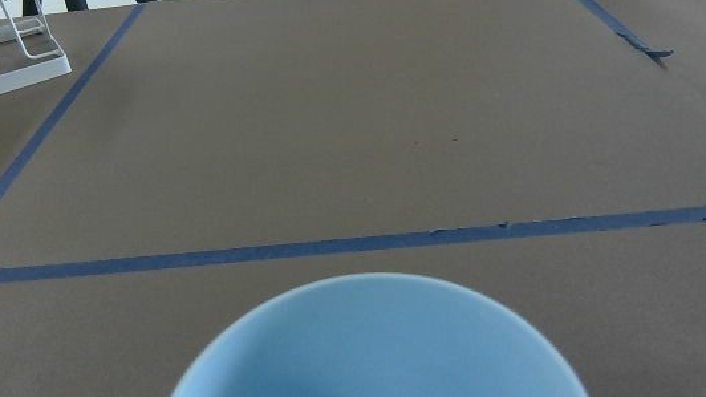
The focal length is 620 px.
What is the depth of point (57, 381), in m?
0.23
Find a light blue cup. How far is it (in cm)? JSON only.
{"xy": [406, 376], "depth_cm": 14.6}
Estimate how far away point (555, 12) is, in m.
0.49
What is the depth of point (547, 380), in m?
0.12
